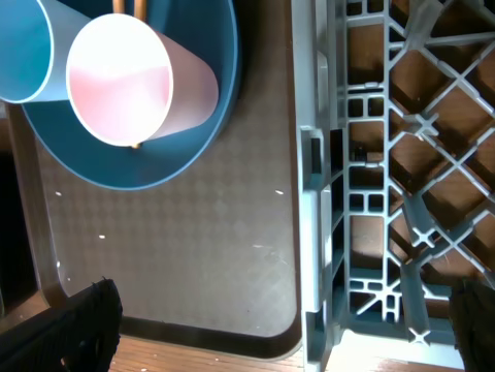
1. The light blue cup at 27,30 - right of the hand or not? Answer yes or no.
No
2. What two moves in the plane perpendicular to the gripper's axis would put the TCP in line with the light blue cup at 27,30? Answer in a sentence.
Move 0.184 metres left and 0.073 metres up.
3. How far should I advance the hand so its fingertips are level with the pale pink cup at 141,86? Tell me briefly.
Something like 0.185 metres.
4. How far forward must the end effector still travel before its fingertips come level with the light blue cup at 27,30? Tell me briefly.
0.194 metres forward.
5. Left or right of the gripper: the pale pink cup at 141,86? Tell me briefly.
Confirmed: left.
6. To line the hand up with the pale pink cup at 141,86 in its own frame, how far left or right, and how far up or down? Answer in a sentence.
The gripper should go 0.103 metres left and 0.034 metres up.
